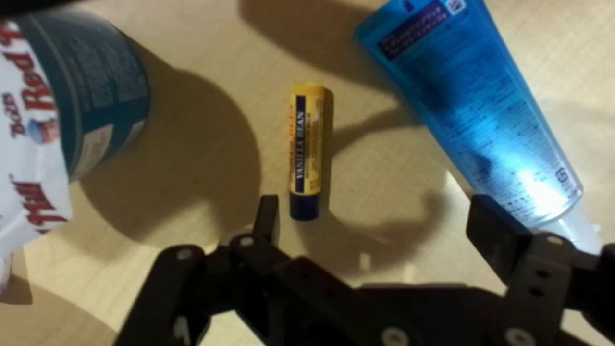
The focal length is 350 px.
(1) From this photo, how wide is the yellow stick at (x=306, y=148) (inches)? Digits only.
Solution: 0.6
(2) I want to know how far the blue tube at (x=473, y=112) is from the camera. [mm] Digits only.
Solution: 155
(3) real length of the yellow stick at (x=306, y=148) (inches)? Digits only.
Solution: 2.6
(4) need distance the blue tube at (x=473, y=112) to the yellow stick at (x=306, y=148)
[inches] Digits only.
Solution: 3.0
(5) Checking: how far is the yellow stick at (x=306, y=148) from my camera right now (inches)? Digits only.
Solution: 6.5
